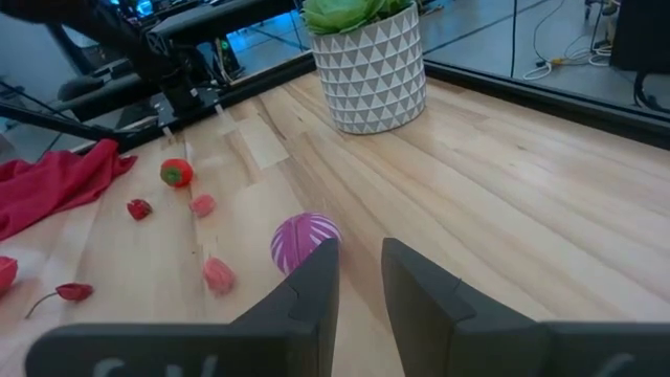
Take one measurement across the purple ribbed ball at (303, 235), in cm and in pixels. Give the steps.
True size ≈ 5.2 cm
Endpoints: (272, 257), (328, 218)
Size in the image = √((328 - 272)² + (257 - 218)²) = 68 px
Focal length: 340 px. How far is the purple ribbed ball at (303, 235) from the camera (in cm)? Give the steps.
Distance = focal length · true size / size in the image = 340 · 5.2 / 68 = 26.0 cm
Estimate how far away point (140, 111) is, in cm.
85.1
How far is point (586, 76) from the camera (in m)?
2.006
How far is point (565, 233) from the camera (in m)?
0.237
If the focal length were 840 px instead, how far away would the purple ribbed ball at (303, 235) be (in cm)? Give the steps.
Distance = focal length · true size / size in the image = 840 · 5.2 / 68 = 64.2 cm
